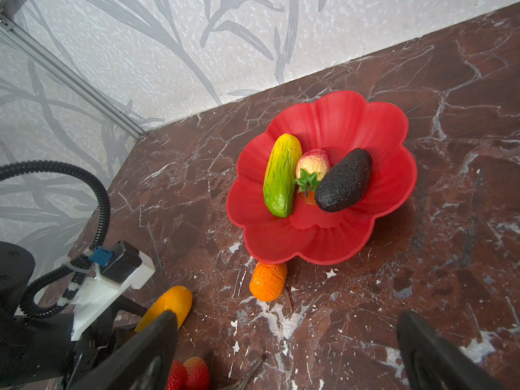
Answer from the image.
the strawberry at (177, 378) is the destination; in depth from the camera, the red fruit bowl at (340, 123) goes closer
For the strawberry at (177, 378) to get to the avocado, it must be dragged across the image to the right.
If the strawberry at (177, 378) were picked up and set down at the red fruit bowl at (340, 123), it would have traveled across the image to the right.
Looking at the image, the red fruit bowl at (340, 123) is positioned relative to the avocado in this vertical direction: up.
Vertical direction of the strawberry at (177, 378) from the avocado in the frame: down
